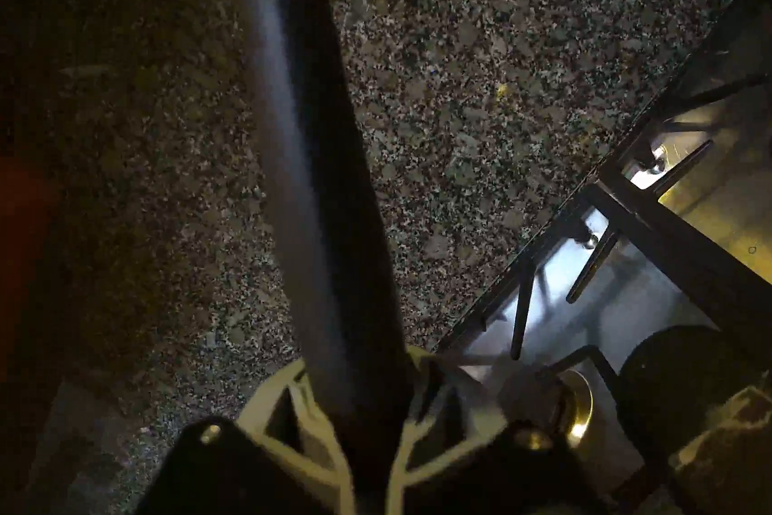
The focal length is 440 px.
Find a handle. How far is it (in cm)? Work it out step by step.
Location: (322, 203)
Edge pixels: (269, 202), (369, 179)
Span in the image = √((369 - 269)² + (202 - 179)²) = 103 px
True span ≈ 2.0 cm
Distance = focal length · true span / span in the image = 440 · 2.0 / 103 = 8.5 cm
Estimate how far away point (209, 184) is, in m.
0.456
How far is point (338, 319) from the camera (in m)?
0.084
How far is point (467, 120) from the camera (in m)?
0.423
